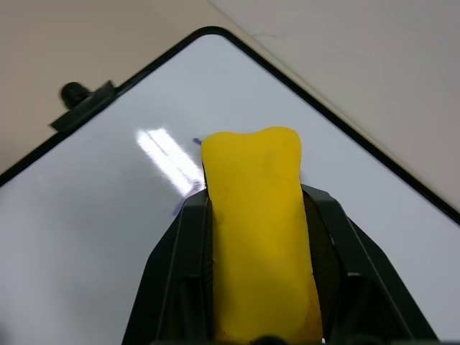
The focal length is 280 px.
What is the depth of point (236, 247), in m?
0.082
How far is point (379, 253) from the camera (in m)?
0.067
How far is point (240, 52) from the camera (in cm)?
14.0
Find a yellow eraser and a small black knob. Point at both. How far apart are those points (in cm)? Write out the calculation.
Yellow eraser: pixel (266, 296), depth ≈ 7.5 cm
Small black knob: pixel (74, 93), depth ≈ 12.6 cm
Gap across the image ≈ 10.4 cm
Depth gap = 12.6 - 7.5 = 5.1 cm
Straight-line distance = sqrt(gap across the image^2 + depth gap^2) = sqrt(10.4^2 + 5.1^2) = 11.6 cm
